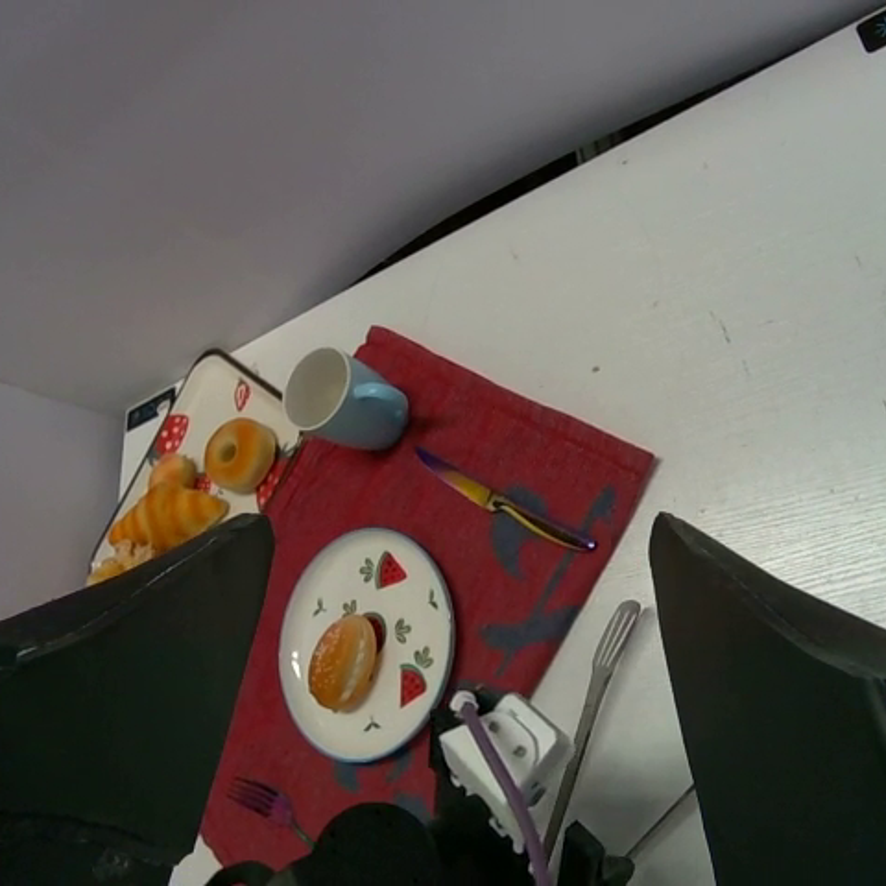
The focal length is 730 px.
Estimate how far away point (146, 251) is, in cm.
77.4
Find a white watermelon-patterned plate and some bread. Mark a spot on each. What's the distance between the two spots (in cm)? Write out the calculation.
White watermelon-patterned plate: pixel (371, 573), depth ≈ 68.3 cm
Bread: pixel (240, 451), depth ≈ 80.4 cm
Difference across the image ≈ 20.2 cm
Depth difference = 80.4 − 68.3 = 12.1 cm
Distance = √(difference across the image² + depth difference²) = √(20.2² + 12.1²) = 23.5 cm
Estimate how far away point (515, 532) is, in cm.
61.3
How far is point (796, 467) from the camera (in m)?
0.511
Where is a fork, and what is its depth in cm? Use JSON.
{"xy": [253, 794], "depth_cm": 68.9}
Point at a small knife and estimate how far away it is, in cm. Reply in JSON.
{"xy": [478, 493], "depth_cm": 64.4}
